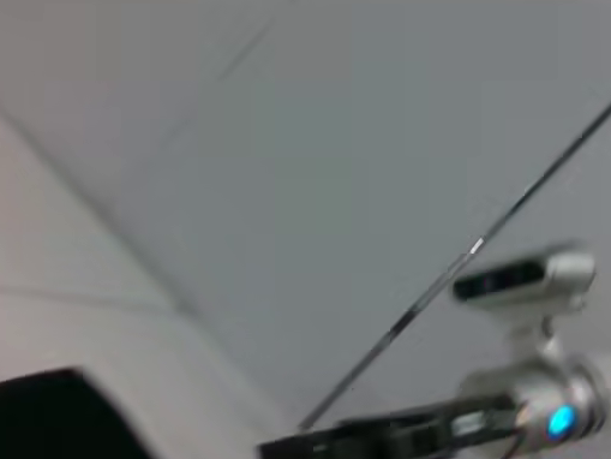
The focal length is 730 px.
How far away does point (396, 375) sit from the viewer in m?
0.830

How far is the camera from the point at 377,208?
85.7 cm

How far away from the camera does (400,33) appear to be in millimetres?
879

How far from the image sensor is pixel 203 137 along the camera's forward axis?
0.920 m

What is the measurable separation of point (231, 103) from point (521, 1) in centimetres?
36.0

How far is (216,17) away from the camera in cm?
93.9

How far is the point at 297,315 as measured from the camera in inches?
34.00

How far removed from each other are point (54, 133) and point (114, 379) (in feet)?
1.635

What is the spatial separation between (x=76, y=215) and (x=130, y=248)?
0.085 meters

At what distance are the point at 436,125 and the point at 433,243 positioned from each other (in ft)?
0.449

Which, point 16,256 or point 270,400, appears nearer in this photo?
point 16,256

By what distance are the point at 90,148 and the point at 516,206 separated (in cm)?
54.0

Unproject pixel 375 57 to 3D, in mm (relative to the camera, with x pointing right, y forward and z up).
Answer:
(83, 882, 207)

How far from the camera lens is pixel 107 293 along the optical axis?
0.735 m

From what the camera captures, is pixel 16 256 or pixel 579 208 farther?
pixel 579 208

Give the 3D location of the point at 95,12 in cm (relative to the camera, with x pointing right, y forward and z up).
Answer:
(-28.6, 98.3, 29.5)

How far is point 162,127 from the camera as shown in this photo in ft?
3.071

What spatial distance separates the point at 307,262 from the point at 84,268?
262mm

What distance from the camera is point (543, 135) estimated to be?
82.7cm

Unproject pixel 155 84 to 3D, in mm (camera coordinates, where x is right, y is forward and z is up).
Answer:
(-196, 947, 190)
